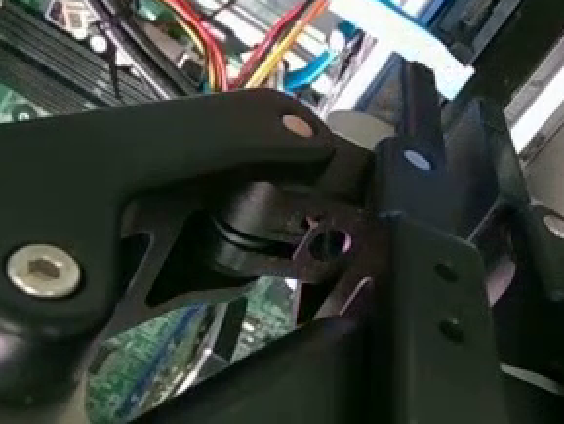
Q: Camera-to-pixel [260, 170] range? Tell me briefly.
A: That's 0.104 m.
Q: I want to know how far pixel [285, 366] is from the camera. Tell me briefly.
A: About 0.079 m.
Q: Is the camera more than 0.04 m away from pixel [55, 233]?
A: yes
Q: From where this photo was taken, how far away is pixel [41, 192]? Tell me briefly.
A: Depth: 0.082 m.
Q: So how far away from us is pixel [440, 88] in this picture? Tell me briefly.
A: Maybe 0.171 m.
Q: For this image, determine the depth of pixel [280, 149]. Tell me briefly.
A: Its depth is about 0.106 m.
